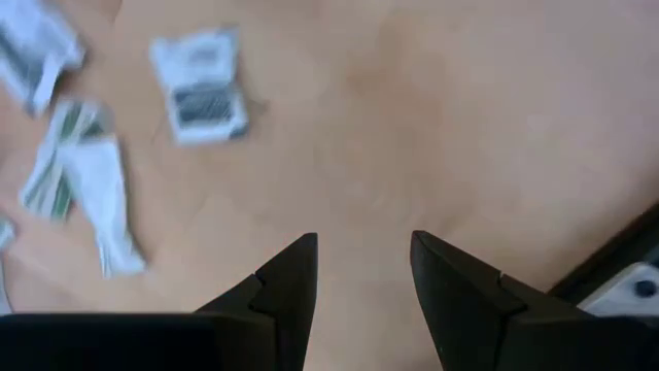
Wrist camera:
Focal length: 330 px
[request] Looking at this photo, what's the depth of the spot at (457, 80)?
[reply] around 0.158 metres
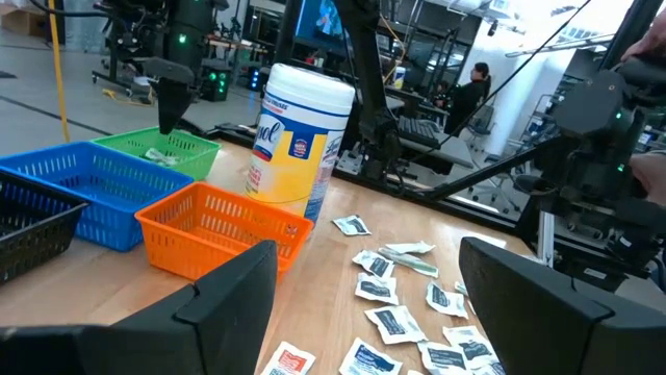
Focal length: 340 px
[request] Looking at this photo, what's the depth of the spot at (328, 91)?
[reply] around 0.363 metres
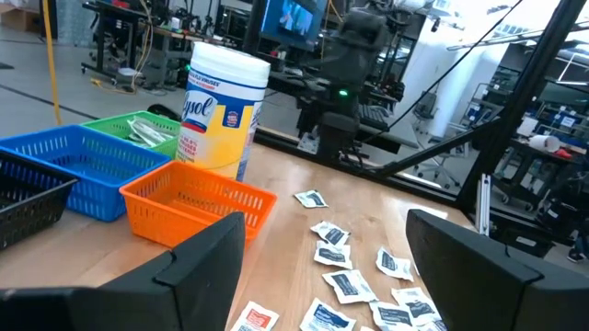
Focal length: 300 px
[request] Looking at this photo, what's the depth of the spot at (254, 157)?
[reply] around 0.663 metres
